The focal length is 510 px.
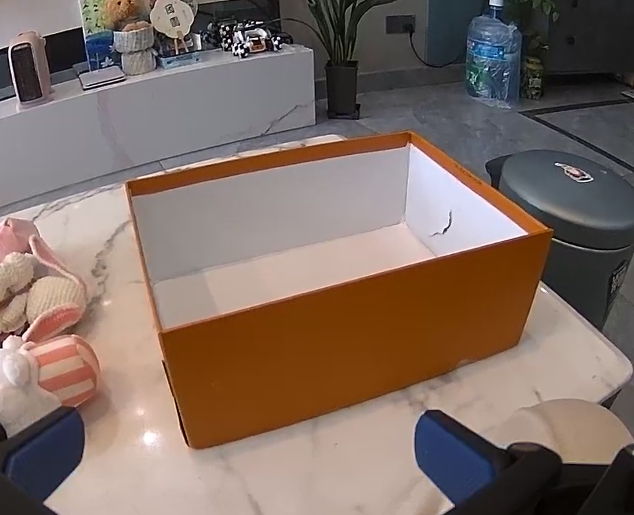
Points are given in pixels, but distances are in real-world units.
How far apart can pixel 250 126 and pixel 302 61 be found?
0.309 m

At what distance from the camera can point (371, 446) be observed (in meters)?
0.350

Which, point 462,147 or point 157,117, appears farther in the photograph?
point 462,147

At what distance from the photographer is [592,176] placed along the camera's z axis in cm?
71.9

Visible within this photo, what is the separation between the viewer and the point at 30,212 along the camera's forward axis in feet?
2.075

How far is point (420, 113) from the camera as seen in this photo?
82.31 inches

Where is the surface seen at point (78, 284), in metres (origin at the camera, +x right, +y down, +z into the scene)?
(-0.222, 0.023, 0.448)

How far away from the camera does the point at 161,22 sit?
5.268 ft

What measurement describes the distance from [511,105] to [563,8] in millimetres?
660

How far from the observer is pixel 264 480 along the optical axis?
32.4 centimetres

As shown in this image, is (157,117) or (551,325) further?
(157,117)

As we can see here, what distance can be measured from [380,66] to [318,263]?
200.5 centimetres

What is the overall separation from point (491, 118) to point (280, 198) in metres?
1.867

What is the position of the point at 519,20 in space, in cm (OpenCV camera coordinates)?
(102.8, -117.4, 223.3)

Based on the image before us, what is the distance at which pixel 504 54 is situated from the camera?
2.117 m

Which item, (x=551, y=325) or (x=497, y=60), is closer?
(x=551, y=325)

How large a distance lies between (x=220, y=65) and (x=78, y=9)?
0.559 m

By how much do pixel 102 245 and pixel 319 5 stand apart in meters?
1.576

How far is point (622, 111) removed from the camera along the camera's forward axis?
2.392m

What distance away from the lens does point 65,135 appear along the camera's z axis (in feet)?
4.890

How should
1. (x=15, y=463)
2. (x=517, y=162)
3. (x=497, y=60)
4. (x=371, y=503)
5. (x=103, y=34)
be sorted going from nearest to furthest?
(x=15, y=463)
(x=371, y=503)
(x=517, y=162)
(x=103, y=34)
(x=497, y=60)

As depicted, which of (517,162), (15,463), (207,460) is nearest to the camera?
(15,463)

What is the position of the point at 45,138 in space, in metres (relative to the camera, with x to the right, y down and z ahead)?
(-0.852, -0.395, 1.459)
